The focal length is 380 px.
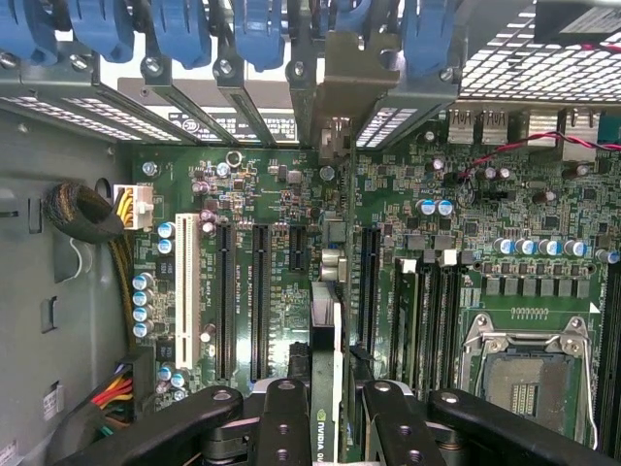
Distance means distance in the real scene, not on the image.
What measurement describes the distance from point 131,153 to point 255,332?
12.4cm

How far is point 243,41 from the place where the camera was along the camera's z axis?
0.09 meters

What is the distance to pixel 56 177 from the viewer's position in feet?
0.54

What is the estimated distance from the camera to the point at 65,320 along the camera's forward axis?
173 millimetres

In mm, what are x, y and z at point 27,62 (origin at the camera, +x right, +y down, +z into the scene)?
(-78, -48, 104)

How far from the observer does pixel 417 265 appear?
20.5cm

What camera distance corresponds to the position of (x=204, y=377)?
8.76 inches

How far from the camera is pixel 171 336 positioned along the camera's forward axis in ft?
0.72

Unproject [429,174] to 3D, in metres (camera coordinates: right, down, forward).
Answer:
(0.067, -0.036, 0.215)

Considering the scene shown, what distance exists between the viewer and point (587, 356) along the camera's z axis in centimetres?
22.2

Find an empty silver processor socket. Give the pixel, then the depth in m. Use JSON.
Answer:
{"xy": [529, 374], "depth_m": 0.222}

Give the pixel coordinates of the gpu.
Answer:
(326, 340)

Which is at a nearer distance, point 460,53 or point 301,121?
point 460,53

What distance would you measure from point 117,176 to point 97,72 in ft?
0.38

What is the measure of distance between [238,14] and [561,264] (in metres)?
0.22

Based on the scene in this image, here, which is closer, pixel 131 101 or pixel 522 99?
pixel 131 101

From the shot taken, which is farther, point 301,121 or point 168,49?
point 301,121

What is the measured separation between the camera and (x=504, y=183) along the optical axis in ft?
0.70

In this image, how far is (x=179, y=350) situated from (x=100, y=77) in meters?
0.15
